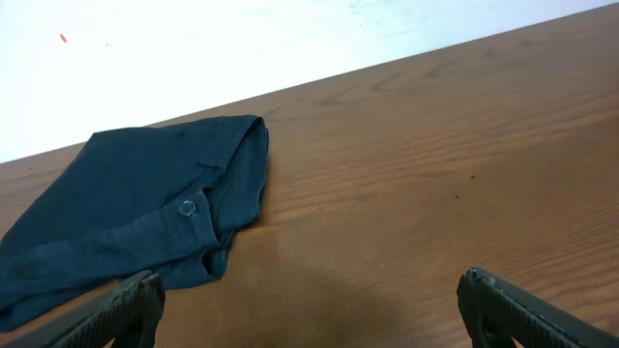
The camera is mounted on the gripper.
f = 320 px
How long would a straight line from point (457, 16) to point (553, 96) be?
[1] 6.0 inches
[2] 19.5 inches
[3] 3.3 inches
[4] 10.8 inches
4
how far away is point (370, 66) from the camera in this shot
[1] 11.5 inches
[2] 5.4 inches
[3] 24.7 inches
3
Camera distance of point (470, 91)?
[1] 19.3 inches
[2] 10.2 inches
1
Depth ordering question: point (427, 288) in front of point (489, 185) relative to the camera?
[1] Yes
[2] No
1
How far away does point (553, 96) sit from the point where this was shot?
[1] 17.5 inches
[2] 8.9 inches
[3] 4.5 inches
1
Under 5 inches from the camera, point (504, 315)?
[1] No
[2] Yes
2
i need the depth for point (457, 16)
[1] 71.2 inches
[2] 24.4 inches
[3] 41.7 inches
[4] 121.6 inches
2
